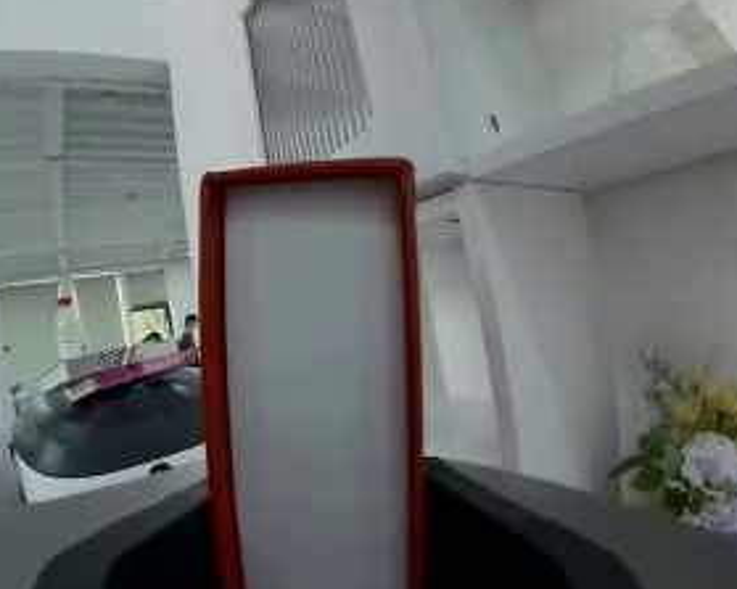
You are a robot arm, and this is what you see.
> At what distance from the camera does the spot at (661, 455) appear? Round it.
0.33 m.
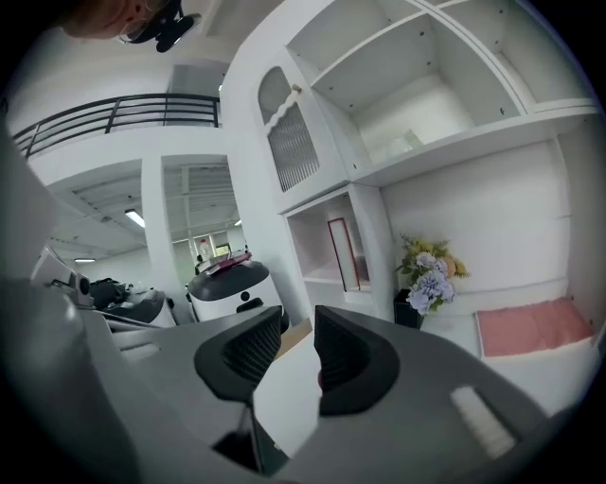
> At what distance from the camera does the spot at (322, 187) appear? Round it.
0.36 m.
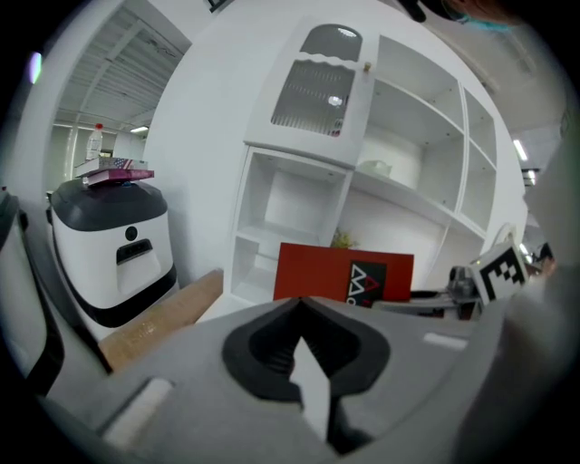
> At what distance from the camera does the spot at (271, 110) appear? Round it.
0.29 m.
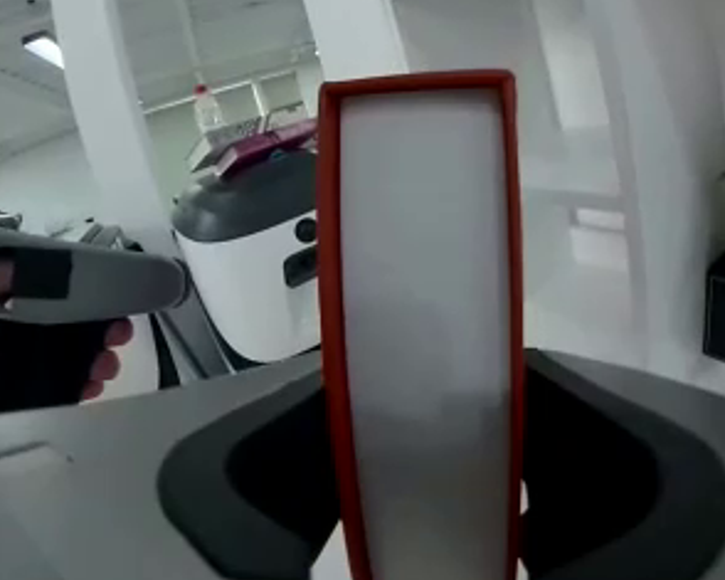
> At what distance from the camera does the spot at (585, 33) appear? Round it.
0.35 m.
